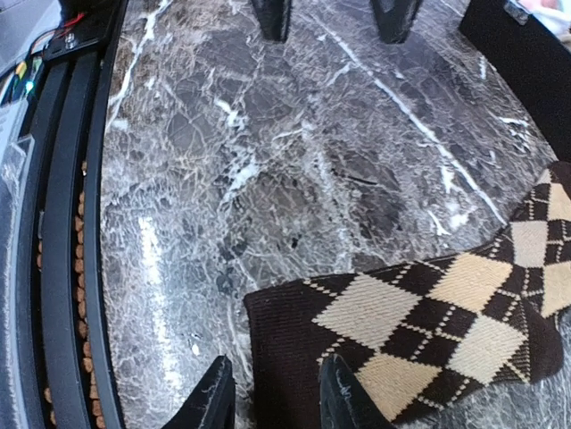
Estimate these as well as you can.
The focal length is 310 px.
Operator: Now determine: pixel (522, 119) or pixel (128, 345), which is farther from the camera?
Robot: pixel (522, 119)
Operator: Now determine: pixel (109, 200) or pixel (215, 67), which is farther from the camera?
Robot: pixel (215, 67)
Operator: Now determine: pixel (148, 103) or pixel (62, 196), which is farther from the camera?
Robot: pixel (148, 103)
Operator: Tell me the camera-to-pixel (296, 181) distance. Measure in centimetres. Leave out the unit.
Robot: 16.1
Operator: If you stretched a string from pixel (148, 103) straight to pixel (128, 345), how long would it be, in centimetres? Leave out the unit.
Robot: 15.0
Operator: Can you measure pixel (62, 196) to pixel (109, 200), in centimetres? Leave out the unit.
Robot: 3.5
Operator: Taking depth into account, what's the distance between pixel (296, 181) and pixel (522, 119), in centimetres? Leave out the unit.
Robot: 22.6
